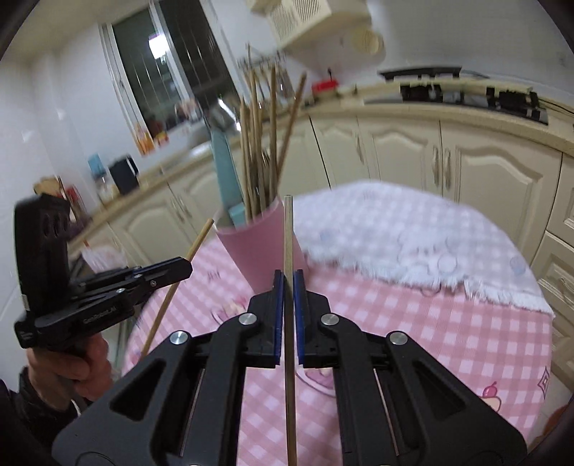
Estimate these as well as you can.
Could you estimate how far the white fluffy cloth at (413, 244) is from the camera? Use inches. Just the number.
9.7
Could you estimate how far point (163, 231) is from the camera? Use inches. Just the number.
42.3
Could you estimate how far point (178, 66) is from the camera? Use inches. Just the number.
49.1
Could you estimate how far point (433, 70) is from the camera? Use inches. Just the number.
19.8
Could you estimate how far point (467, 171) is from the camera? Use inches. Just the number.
19.2
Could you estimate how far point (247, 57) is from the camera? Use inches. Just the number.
53.5
